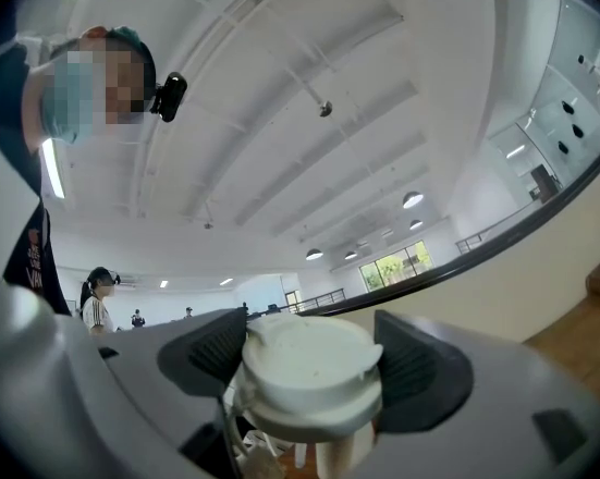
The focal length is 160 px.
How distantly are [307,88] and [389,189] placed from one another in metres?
3.901

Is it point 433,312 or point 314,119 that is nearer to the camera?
point 433,312

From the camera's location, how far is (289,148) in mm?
2938

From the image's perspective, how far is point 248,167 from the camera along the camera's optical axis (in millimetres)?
3079

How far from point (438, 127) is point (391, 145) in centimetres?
113.8

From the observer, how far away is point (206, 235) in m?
4.070

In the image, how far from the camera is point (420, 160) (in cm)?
354.6

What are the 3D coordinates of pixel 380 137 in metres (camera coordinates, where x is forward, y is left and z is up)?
(2.974, -1.748, 2.216)

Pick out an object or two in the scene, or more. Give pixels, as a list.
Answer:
- lid (311, 369)

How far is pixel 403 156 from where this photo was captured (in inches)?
130.93

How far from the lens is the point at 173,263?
3374 millimetres

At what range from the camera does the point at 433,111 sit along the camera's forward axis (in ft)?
6.845

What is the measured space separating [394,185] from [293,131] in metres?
3.434

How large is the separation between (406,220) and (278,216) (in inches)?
179.75

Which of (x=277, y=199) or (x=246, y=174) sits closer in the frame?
(x=246, y=174)

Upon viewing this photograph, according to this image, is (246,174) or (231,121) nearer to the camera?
(231,121)

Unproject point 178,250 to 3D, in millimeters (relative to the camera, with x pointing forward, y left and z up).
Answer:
(3507, 2949, -306)

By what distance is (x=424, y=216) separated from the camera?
4942mm
